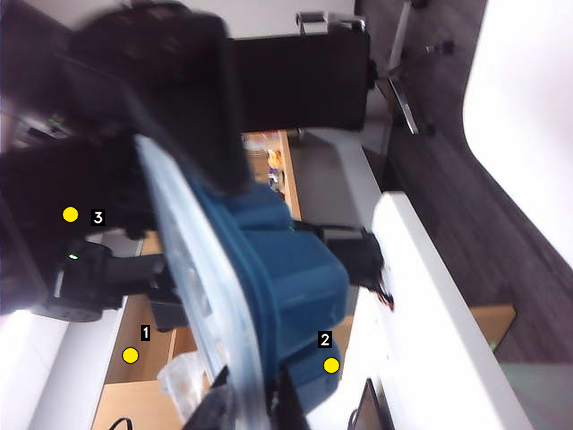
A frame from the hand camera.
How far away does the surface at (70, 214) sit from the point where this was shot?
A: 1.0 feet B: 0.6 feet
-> B
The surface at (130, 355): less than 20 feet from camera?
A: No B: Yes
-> B
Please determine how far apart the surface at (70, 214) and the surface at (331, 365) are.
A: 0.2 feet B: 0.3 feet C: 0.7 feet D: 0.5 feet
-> D
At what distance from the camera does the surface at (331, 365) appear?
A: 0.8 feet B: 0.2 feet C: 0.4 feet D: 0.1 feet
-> C
